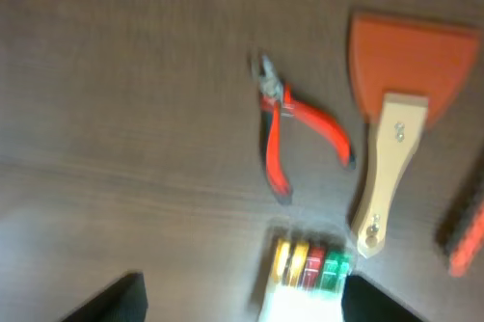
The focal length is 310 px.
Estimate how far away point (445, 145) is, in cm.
26.5
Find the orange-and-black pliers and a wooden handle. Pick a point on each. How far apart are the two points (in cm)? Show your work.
Orange-and-black pliers: pixel (280, 105), depth ≈ 24.2 cm
Wooden handle: pixel (395, 133), depth ≈ 24.3 cm
Gap in the image plane ≈ 9.3 cm
Depth gap = 24.3 - 24.2 = 0.1 cm
Total distance = sqrt(gap in the image plane^2 + depth gap^2) = sqrt(9.3^2 + 0.1^2) = 9.3 cm
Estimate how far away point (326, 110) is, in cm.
25.2
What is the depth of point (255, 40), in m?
0.236
